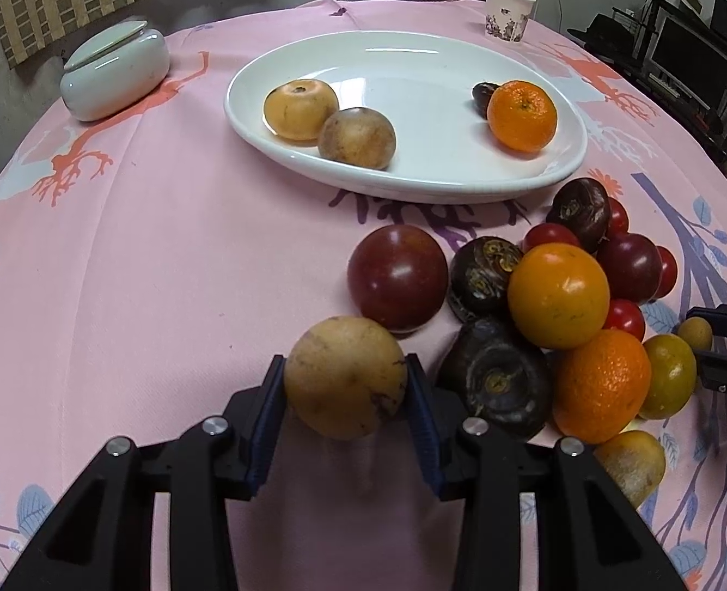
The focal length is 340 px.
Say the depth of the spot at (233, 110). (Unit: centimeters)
About 16.6 centimeters.

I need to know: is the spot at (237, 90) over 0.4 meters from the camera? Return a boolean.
False

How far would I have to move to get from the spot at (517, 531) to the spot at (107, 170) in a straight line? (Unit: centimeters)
About 29.9 centimeters.

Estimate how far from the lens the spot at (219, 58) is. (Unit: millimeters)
About 278 millimeters.

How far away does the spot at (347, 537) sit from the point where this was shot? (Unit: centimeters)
About 9.5 centimeters.

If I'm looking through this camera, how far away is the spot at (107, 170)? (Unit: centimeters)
About 18.7 centimeters.

